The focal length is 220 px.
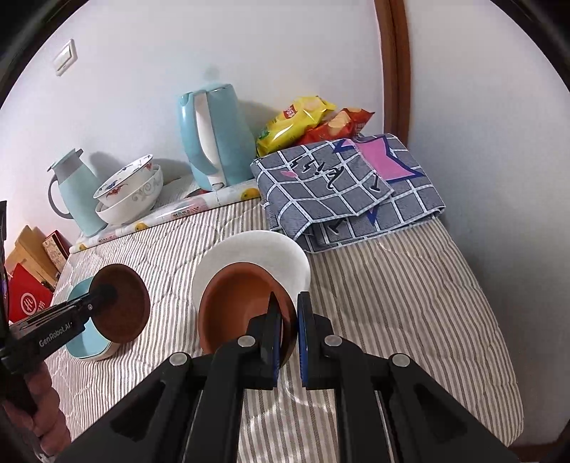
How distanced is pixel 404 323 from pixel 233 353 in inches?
8.18

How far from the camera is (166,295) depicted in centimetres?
27.8

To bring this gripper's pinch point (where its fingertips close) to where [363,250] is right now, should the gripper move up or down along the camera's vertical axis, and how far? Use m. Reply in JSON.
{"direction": "up", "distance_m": 0.027}

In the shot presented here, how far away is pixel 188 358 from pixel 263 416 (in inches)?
6.50

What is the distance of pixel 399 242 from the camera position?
11.00 inches

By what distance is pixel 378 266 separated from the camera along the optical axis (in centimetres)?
26.1

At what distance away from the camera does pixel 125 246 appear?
367 mm

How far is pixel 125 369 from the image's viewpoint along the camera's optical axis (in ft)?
0.649

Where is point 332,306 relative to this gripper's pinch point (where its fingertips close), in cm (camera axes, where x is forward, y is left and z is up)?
(10.8, -4.6, -3.5)

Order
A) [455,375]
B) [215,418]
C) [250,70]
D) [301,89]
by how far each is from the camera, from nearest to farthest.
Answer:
[215,418] → [455,375] → [250,70] → [301,89]

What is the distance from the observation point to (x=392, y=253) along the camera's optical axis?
27.1cm

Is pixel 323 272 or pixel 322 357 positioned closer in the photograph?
pixel 322 357

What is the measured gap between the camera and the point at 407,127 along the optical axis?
1.491 feet

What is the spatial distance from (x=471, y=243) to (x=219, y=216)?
0.503 metres

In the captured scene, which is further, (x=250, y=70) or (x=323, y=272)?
(x=250, y=70)

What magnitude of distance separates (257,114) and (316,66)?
18.6cm

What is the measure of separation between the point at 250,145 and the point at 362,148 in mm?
211

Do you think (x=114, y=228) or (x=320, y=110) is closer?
(x=320, y=110)

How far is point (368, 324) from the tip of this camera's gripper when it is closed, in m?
0.131

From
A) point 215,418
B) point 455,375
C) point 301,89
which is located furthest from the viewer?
point 301,89

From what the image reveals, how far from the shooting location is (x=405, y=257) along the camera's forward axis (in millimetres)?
263

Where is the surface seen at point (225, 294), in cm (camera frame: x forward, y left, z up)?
(12.7, 3.9, -3.1)

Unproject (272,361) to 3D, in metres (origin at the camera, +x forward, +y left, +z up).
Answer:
(0.070, 0.006, -0.042)

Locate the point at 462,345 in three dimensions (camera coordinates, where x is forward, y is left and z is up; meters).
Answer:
(0.171, -0.196, -0.117)

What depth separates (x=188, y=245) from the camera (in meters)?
0.338

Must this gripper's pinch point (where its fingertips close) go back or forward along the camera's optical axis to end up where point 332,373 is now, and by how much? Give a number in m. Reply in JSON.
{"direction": "back", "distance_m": 0.065}

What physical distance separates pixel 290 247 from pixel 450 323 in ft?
0.691
